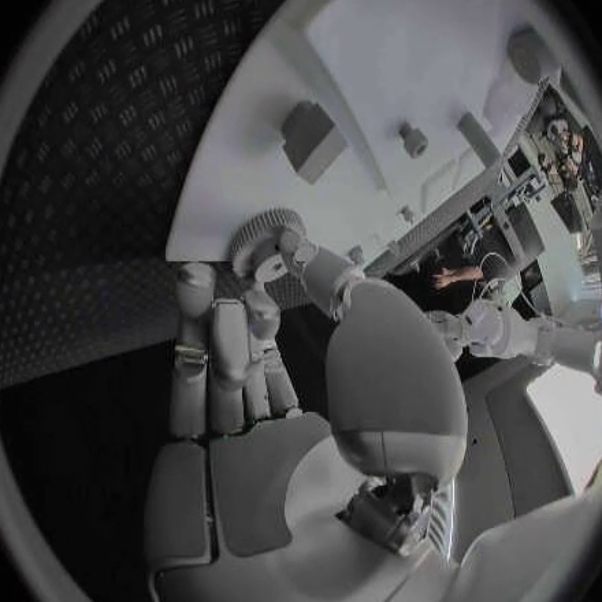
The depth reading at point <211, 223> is 3.8 inches.
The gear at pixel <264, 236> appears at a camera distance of 4.7 inches.
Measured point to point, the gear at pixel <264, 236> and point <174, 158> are 2.7 inches apart.
